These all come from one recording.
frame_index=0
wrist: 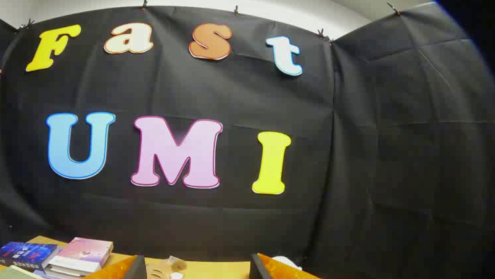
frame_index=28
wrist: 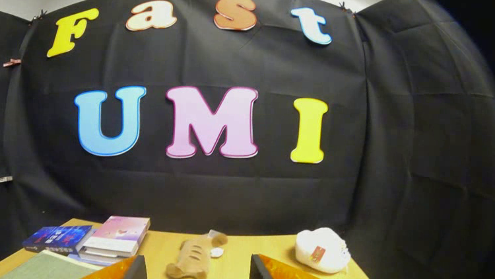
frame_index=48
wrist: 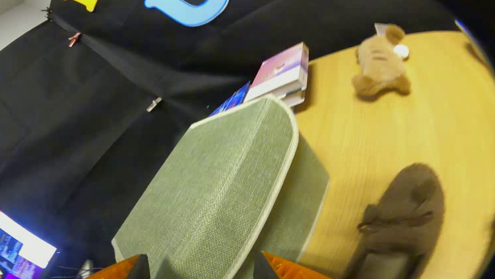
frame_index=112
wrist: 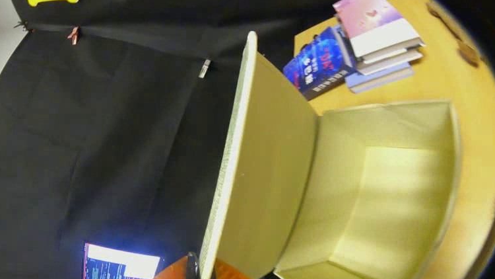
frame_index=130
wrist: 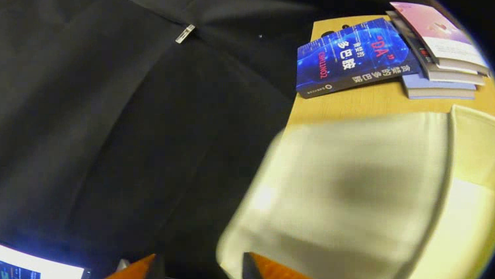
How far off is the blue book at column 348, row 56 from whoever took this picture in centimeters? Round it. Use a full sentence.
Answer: The z-distance from the camera to the blue book at column 348, row 56 is 38cm.
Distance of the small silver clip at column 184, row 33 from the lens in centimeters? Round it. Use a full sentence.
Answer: The photo places the small silver clip at column 184, row 33 at a depth of 71cm.
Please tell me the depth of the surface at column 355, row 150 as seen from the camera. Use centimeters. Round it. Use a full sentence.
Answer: In this image, the depth of the surface at column 355, row 150 is roughly 35cm.
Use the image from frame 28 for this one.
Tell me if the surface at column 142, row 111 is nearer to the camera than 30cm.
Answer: no
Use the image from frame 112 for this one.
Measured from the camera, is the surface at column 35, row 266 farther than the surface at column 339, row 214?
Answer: yes
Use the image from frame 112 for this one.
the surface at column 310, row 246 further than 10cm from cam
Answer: yes
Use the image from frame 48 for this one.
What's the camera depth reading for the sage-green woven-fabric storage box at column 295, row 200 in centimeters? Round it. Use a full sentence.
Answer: The sage-green woven-fabric storage box at column 295, row 200 has a depth from the camera of 25cm.
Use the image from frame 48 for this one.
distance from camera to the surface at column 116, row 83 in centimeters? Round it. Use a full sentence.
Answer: From where the picture was taken, the surface at column 116, row 83 is about 100cm away.
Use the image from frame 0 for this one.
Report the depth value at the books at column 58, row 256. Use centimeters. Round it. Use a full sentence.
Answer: Relative to the camera, the books at column 58, row 256 sit at a depth of 36cm.
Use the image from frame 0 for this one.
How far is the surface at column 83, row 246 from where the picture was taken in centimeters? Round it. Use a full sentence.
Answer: The depth of the surface at column 83, row 246 is 47cm.
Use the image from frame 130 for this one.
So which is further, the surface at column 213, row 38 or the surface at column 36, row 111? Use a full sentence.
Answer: For the surface at column 213, row 38 versus the surface at column 36, row 111, the deeper object is the surface at column 213, row 38.
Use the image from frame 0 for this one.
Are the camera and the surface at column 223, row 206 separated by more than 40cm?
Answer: yes
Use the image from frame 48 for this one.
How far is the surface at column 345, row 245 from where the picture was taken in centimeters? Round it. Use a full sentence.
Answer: The surface at column 345, row 245 appears at a camera distance of 23cm.
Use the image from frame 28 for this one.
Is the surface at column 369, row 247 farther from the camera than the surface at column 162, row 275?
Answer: yes
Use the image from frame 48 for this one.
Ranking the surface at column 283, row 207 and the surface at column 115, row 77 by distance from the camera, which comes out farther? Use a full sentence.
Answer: Looking at the surface at column 283, row 207 and the surface at column 115, row 77, the one further back is the surface at column 115, row 77.
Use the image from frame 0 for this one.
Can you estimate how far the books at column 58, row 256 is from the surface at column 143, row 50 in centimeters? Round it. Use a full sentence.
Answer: The actual distance between the surface at column 143, row 50 and the books at column 58, row 256 is close to 97cm.
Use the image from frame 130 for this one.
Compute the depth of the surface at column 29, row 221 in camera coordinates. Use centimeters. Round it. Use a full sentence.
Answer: The distance between the lens and the surface at column 29, row 221 is 34cm.
